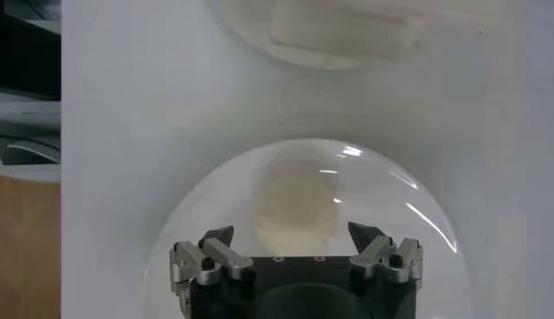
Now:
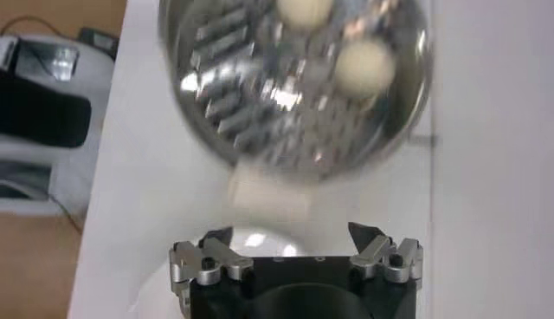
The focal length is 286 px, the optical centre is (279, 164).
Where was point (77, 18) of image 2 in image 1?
out of view
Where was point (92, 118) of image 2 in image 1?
hidden
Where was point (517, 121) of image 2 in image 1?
out of view
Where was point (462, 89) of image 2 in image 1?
out of view
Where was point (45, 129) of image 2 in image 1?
[45, 78]
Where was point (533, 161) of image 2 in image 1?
out of view
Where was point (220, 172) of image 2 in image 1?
[256, 55]
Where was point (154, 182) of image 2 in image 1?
[157, 82]
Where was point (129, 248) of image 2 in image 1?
[135, 185]
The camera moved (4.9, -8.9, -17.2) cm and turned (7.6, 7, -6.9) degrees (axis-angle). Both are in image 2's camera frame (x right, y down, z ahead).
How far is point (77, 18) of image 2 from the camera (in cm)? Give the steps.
In image 1: out of view, so can't triangulate
Depth by eye ≈ 115.6 cm
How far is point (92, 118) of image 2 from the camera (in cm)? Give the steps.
In image 1: hidden, so can't triangulate
Depth by eye ≈ 89.5 cm
